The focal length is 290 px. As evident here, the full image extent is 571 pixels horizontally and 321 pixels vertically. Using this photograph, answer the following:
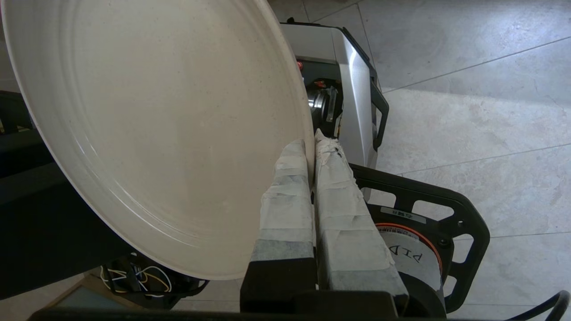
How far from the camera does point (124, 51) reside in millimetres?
178

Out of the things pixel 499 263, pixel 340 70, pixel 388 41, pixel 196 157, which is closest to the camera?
pixel 196 157

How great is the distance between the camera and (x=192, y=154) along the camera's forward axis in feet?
0.645

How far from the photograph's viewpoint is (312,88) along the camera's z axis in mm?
940

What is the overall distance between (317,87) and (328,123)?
5.31 inches

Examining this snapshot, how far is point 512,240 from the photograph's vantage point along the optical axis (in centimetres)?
110.6

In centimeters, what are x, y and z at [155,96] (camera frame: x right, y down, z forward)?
(-8.7, -4.3, 18.7)

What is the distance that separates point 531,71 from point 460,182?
0.427 metres

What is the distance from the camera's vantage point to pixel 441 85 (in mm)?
996

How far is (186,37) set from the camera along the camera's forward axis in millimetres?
159

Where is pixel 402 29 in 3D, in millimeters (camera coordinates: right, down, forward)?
(393, -450, 974)

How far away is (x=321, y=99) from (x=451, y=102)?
1.522 feet

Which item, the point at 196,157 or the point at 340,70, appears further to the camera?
the point at 340,70

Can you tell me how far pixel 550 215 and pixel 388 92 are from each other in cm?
72.7

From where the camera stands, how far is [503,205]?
1.070 m

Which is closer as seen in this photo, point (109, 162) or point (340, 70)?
point (109, 162)

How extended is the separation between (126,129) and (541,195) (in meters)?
1.304

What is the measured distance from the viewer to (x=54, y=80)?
0.613 feet

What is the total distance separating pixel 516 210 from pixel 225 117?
127.4 cm

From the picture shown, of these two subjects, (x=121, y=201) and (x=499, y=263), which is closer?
(x=121, y=201)

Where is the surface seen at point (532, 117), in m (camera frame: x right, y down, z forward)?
(0.806, -0.144, 0.934)

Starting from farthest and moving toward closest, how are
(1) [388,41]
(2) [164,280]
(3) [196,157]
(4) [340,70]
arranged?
(1) [388,41], (4) [340,70], (2) [164,280], (3) [196,157]

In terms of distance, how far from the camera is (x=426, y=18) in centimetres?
93.7
